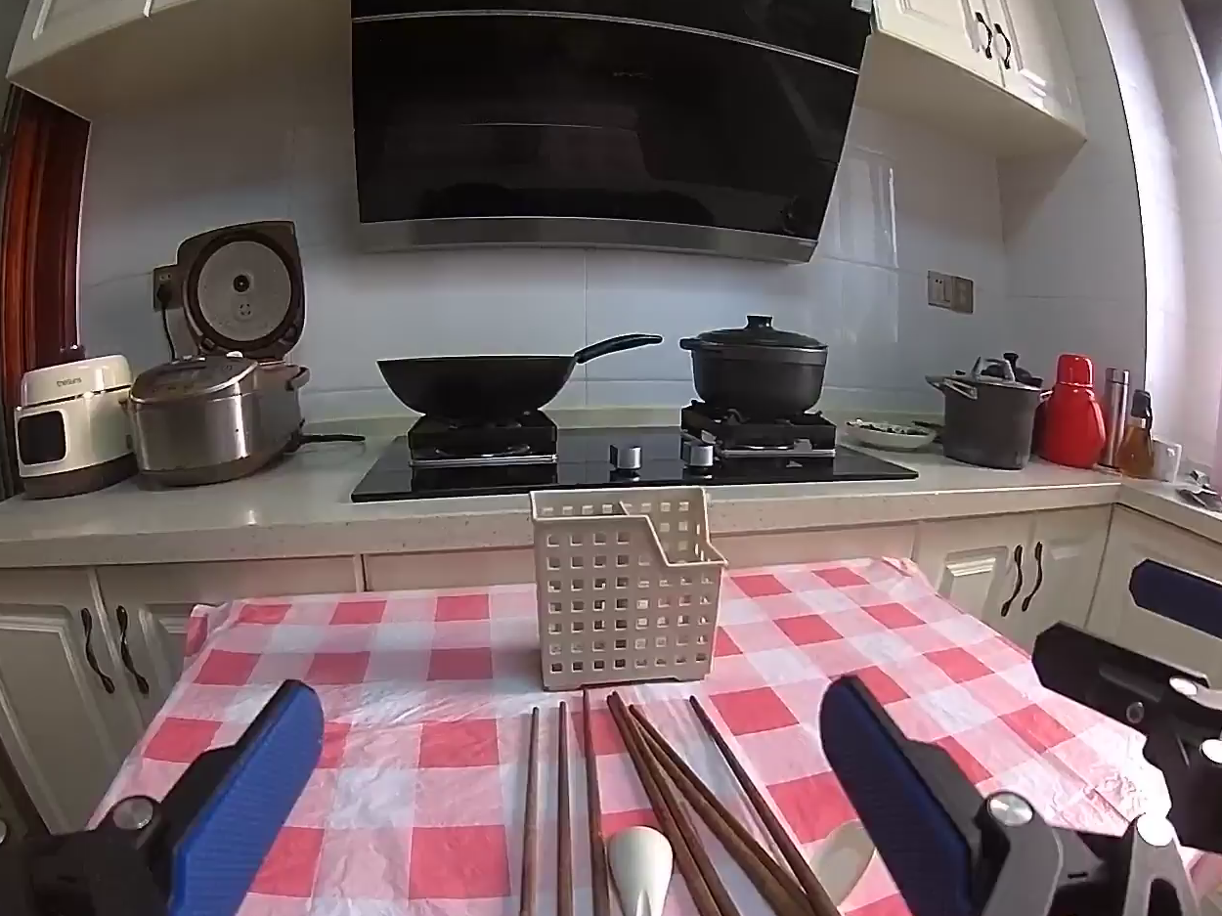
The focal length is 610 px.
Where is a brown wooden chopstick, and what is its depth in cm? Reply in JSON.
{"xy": [816, 894], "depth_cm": 24.7}
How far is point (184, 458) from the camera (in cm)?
75.5
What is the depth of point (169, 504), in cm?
69.2
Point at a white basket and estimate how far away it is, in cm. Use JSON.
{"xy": [632, 567], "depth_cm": 44.7}
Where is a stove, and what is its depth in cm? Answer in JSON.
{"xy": [528, 453], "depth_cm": 86.2}
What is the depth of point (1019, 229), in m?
1.188
